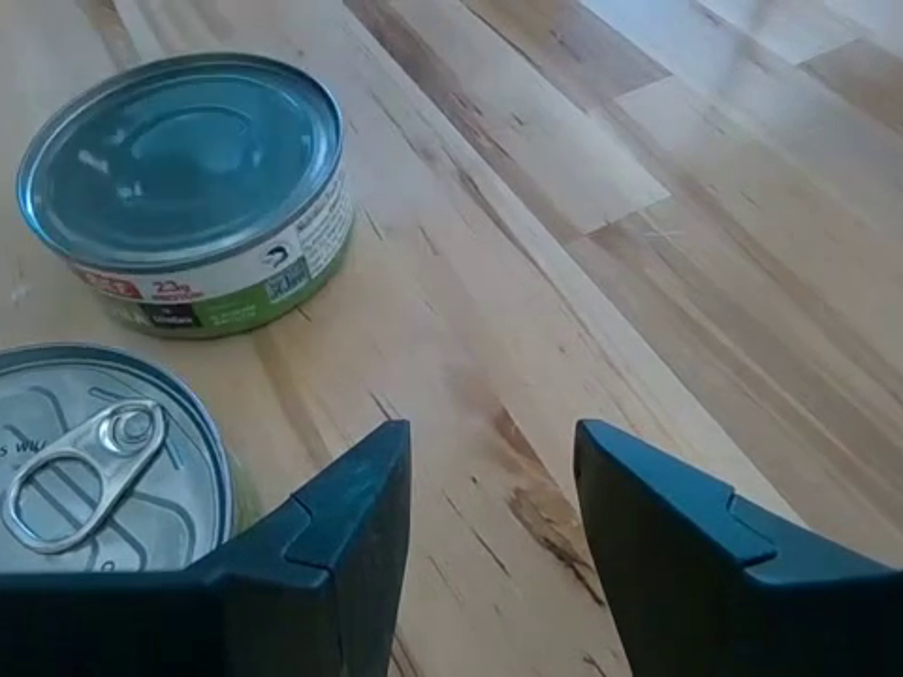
(1) If each were laid down on its own shelf, which would need the shorter shelf, the pull-tab tin near (117, 442) or the silver-lidded tin near (183, 196)?
[a] the pull-tab tin
[b] the silver-lidded tin
Solution: [a] the pull-tab tin
(2) Would cropping away the left half of the photo leave the pull-tab tin near (117, 442) in it?
[a] yes
[b] no
Solution: [b] no
(3) If only a small saucer is free to put one down on, which would fit on it less easily, the pull-tab tin near (117, 442) or the silver-lidded tin near (183, 196)?
[a] the pull-tab tin
[b] the silver-lidded tin
Solution: [b] the silver-lidded tin
